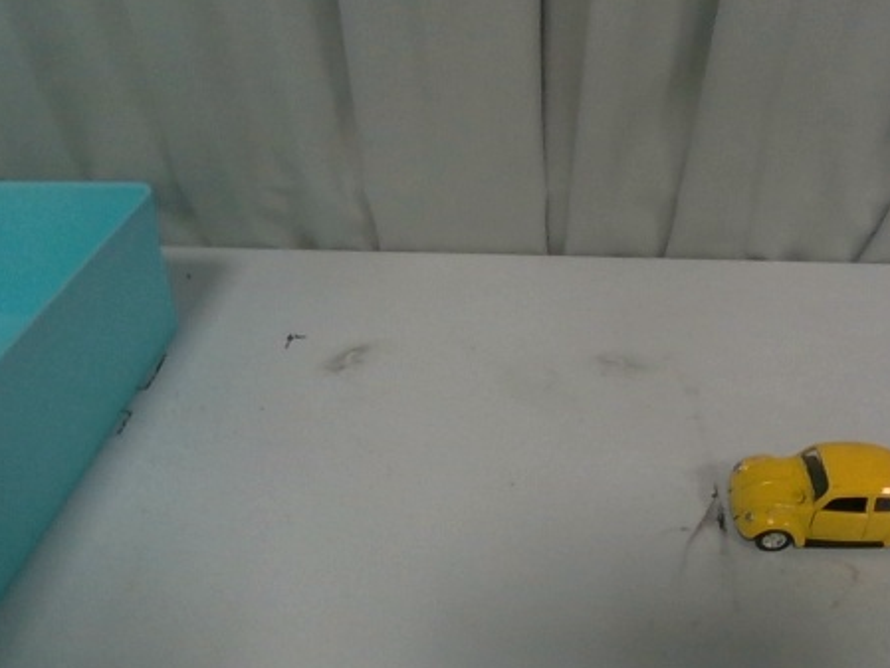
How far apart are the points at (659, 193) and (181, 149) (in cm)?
33.1
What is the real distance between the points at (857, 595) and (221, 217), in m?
0.468
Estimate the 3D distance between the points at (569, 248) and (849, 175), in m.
0.203
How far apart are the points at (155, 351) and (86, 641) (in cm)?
19.9
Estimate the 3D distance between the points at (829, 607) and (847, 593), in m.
0.012
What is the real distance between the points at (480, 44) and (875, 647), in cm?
38.1
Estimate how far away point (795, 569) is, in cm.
37.7
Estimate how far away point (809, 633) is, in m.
0.356
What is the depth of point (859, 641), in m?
0.349
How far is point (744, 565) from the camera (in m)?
0.380
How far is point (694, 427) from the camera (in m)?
0.458
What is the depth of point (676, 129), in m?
0.519
